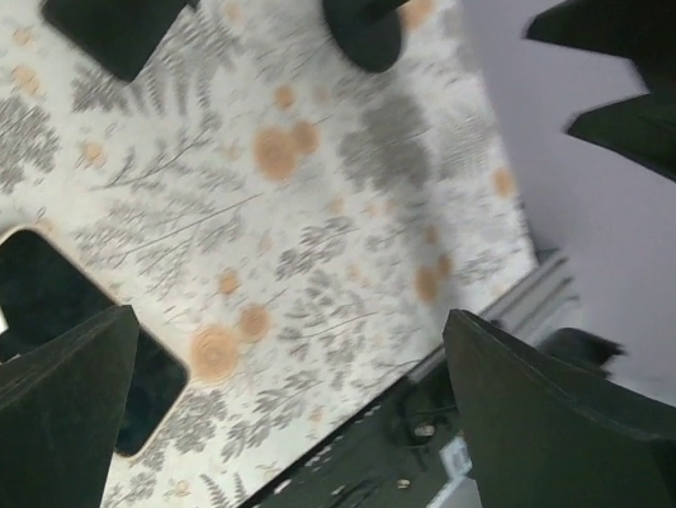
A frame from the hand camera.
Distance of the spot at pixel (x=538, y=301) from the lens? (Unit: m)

0.732 m

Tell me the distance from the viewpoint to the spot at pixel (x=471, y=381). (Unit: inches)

5.2 in

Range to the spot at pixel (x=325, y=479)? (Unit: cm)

44.7 cm

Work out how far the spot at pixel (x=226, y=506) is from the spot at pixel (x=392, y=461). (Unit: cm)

17.6 cm

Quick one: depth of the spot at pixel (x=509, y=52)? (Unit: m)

0.748 m

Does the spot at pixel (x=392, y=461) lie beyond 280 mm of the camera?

yes

